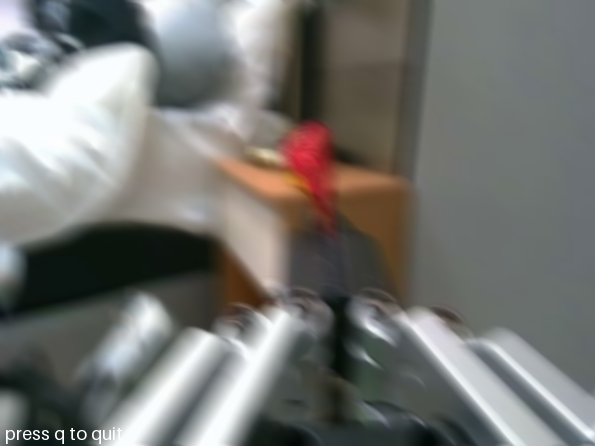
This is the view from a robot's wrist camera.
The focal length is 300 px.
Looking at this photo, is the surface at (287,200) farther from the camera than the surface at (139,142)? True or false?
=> false
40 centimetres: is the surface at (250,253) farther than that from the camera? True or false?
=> true
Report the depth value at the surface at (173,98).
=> about 79.9 centimetres
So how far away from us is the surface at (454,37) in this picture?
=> about 53.7 centimetres
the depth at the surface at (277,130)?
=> about 89.5 centimetres
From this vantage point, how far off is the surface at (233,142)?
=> about 82.1 centimetres
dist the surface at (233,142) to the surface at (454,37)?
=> about 54.3 centimetres
